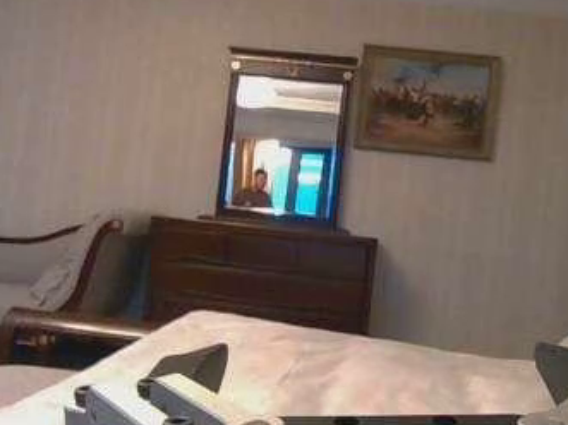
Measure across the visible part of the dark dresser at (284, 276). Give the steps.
Real size ≈ 112.5 cm
Edges: (149, 268), (374, 282)
Size in the image = √((374 - 149)² + (282 - 268)²) = 225 px
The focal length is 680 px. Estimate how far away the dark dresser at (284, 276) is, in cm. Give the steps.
Distance = focal length · real size / size in the image = 680 · 112.5 / 225 = 340.0 cm
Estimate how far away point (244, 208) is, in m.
3.86
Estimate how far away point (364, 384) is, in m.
1.31
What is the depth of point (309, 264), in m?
3.37
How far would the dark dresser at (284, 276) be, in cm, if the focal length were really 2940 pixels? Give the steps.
Distance = focal length · real size / size in the image = 2940 · 112.5 / 225 = 1470.0 cm
